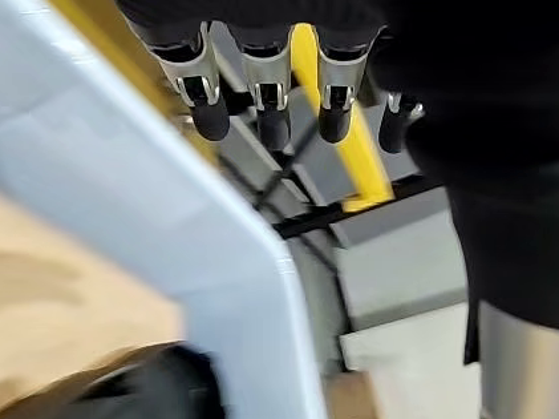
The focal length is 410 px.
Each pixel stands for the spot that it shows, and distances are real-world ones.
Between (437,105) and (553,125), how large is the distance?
1.4 centimetres

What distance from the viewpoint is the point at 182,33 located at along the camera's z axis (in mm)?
117

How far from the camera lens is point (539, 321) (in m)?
0.058

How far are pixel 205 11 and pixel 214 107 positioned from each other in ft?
0.269

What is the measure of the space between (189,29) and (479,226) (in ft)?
0.302

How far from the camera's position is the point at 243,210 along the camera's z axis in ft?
0.930

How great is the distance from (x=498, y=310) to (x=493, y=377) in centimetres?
1.5

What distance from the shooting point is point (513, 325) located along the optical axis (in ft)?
0.203

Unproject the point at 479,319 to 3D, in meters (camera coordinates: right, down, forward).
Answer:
(0.034, 0.019, 0.069)

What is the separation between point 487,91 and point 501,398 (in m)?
0.052

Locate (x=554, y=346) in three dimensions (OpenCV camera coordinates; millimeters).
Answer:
(41, 20, 59)

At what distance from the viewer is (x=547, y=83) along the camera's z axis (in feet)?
0.155

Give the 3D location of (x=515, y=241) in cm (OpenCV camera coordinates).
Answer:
(3.2, 0.4, 5.6)

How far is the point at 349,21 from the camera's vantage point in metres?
0.081

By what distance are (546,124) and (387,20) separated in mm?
26

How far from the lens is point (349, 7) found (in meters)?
0.073

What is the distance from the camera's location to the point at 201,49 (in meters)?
0.140

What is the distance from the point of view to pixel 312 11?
81 millimetres
